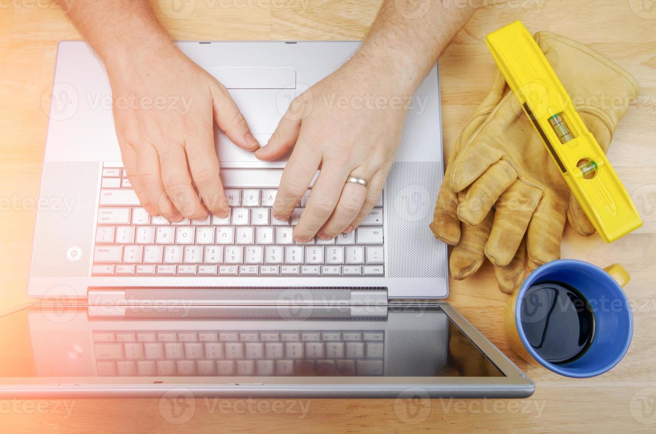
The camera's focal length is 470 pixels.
Which is bigger, the yellow spirit level at (564, 131) or the leather work glove at (522, 170)? Answer in JSON. -> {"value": "leather work glove"}
how wide would u say the laptop at (244, 262) is
[cm] Answer in JSON. -> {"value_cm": 32.6}
How long is the laptop hinge at (237, 303), measured along its longest visible side, in cm? Answer in JSON. -> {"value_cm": 27.2}
